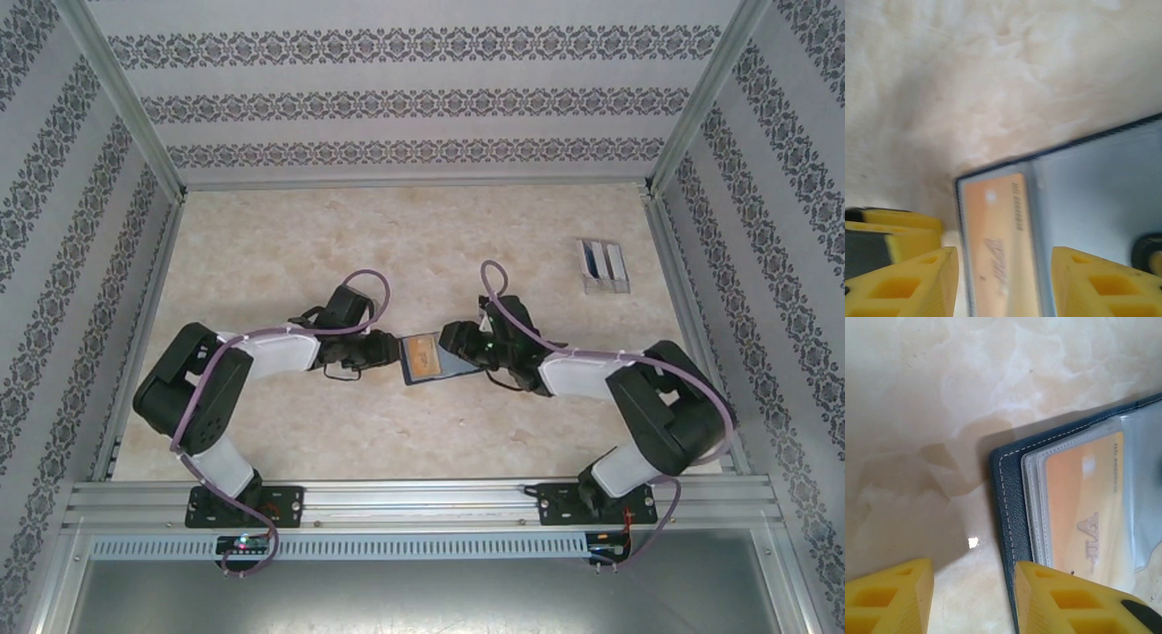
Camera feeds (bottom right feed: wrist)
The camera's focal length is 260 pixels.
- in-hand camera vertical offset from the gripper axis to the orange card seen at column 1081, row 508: up: 5 millimetres
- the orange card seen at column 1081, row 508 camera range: 122 millimetres
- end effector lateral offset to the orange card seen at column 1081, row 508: right: 51 millimetres
